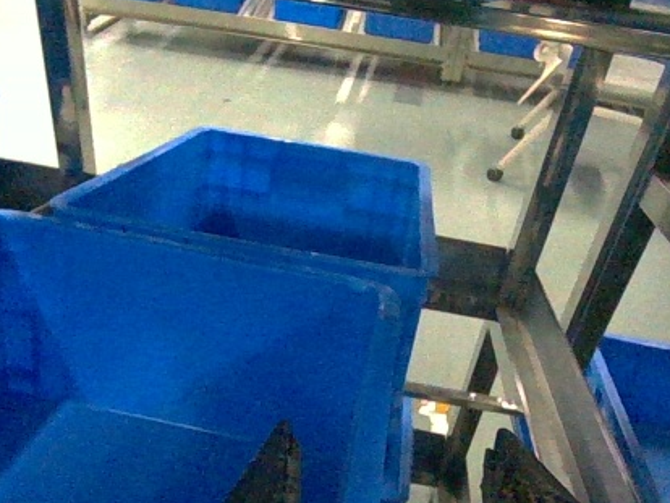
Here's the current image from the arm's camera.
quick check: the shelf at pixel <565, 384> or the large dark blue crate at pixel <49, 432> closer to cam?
Pretty sure it's the large dark blue crate.
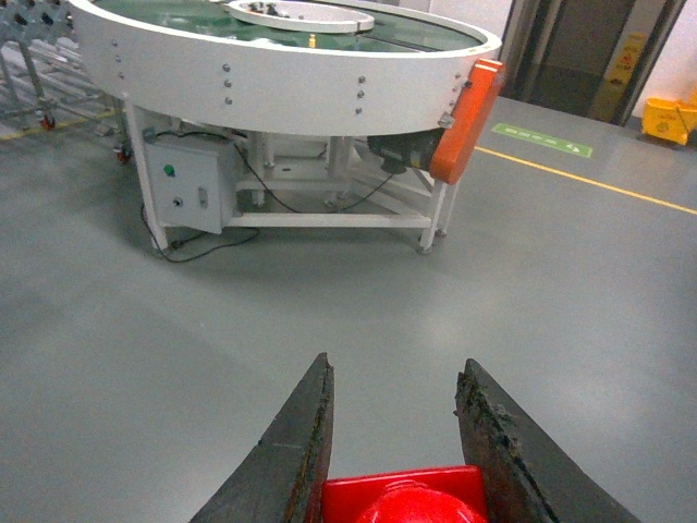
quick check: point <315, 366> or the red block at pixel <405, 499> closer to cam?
Pretty sure it's the red block at pixel <405, 499>.
